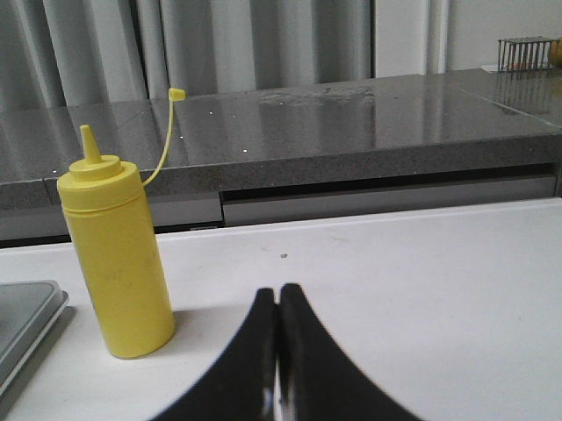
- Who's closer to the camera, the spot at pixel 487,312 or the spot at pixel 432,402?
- the spot at pixel 432,402
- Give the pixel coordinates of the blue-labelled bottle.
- not in this picture
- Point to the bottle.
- 118,254
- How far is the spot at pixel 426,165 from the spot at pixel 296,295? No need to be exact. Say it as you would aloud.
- five hundred three millimetres
